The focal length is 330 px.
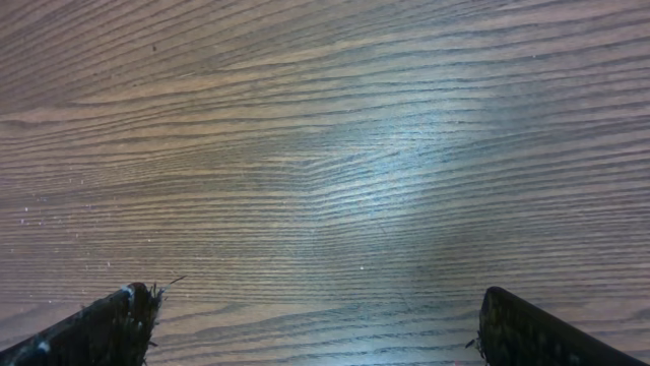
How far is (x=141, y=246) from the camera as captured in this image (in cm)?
24.5

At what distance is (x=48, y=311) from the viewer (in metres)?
0.268

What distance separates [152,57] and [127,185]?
9.9 centimetres

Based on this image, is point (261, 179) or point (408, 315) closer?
point (408, 315)

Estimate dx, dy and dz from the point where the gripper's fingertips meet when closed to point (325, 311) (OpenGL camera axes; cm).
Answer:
(0.2, -4.7, -11.1)

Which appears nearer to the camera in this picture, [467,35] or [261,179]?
[467,35]

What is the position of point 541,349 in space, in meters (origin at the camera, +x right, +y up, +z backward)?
(0.047, -0.036, -0.070)

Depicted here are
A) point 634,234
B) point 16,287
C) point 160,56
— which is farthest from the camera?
point 16,287

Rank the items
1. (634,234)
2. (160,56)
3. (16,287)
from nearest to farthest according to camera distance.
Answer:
(634,234) → (160,56) → (16,287)

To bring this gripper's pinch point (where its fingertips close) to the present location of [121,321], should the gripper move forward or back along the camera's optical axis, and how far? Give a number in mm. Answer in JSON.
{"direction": "back", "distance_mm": 19}

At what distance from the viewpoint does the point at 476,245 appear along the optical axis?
0.184 metres

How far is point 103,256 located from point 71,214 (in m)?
0.047

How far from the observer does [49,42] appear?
0.908ft

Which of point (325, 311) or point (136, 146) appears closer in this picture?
point (325, 311)

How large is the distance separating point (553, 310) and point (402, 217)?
0.091 metres

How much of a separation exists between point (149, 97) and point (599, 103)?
0.940ft

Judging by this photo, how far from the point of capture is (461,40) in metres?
0.189

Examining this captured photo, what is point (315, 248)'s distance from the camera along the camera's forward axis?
20.9 cm

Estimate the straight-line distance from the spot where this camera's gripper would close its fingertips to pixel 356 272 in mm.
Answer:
111

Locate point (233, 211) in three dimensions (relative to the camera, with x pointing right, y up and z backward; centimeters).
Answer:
(-6.1, -2.1, -22.5)

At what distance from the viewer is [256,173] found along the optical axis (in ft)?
0.727

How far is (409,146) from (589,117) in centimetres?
9.3

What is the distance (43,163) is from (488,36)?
348 mm

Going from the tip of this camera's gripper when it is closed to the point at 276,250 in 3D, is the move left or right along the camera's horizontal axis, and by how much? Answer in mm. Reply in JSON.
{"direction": "left", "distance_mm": 30}

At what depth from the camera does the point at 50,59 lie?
0.276 m

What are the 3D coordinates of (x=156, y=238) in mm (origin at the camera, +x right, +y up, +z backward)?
(-122, -42, -242)

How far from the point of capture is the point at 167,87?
9.57 inches
